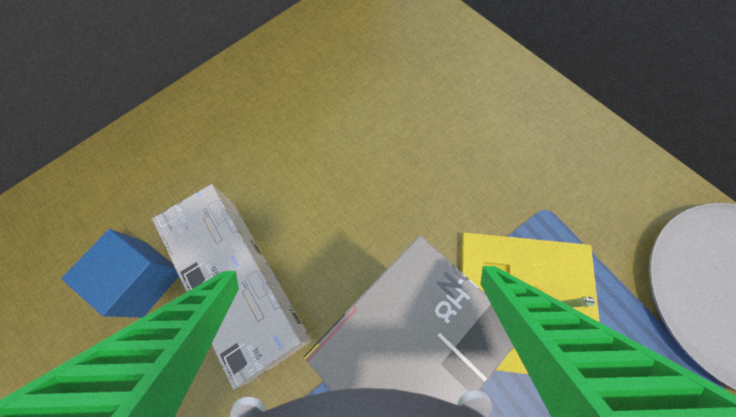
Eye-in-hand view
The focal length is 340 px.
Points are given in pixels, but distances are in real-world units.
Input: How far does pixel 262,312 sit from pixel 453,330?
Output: 15.1 cm
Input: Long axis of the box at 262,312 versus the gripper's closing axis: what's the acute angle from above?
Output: 57°
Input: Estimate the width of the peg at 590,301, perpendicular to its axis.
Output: 0.6 cm
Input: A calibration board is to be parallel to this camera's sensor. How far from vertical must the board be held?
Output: 71°
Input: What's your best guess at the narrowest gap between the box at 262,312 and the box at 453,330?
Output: 2.1 cm
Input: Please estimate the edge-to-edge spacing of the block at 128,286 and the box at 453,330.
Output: 15.0 cm
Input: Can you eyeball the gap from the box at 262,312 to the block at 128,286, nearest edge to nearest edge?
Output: 1.3 cm
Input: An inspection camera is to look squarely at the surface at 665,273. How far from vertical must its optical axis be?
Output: 0°
